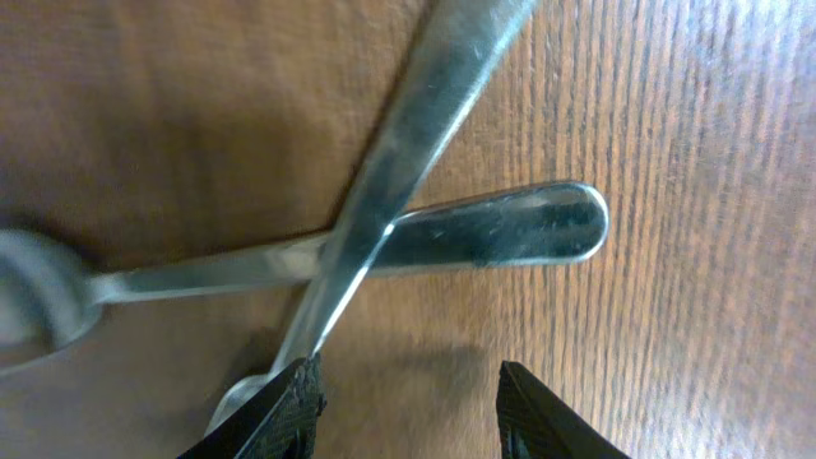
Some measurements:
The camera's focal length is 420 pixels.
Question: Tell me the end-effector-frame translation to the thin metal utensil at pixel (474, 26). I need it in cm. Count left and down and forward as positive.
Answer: -1.4, -7.4, +1.7

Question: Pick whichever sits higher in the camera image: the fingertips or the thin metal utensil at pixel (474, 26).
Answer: the thin metal utensil at pixel (474, 26)

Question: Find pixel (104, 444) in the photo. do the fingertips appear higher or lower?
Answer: higher

